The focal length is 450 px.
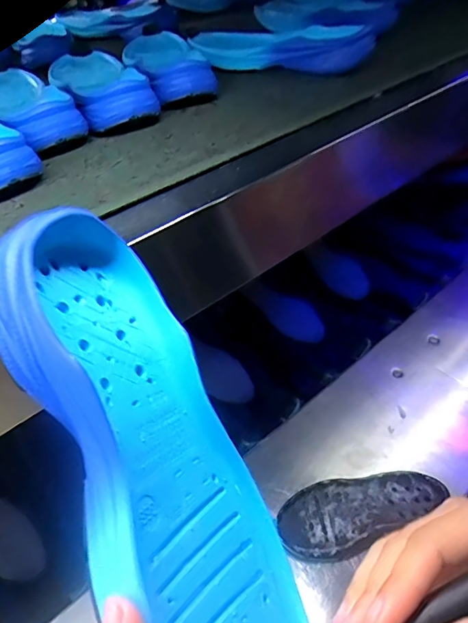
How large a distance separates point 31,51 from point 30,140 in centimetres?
32.3

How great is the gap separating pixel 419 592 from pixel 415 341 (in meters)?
0.719

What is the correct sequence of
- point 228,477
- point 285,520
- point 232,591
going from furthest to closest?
point 285,520
point 228,477
point 232,591

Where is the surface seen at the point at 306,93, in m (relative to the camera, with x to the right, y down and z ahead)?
(0.086, -0.257, 0.536)

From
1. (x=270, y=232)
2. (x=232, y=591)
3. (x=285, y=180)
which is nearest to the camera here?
(x=232, y=591)

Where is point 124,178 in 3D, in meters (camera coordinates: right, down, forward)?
(-0.093, -0.114, 0.389)

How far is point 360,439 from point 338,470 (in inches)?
2.53

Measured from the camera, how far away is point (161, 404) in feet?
0.763

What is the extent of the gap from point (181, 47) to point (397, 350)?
597 mm

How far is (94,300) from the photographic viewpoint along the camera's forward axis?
23.3 cm

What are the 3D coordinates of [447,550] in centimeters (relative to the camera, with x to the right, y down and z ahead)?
(8.5, 9.5, 18.1)

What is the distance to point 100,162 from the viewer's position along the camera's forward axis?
0.420m

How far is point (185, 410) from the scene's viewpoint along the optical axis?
9.52 inches

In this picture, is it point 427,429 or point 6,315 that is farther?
point 427,429

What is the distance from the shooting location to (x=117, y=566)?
0.581 ft

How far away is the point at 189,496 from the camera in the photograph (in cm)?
22.3

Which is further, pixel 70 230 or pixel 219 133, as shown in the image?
pixel 219 133

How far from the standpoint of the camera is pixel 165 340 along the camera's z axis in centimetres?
24.3

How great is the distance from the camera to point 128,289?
247mm

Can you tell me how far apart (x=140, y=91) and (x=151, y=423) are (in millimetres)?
350

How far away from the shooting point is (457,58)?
623mm

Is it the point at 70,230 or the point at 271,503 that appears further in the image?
the point at 271,503

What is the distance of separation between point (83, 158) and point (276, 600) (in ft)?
1.276
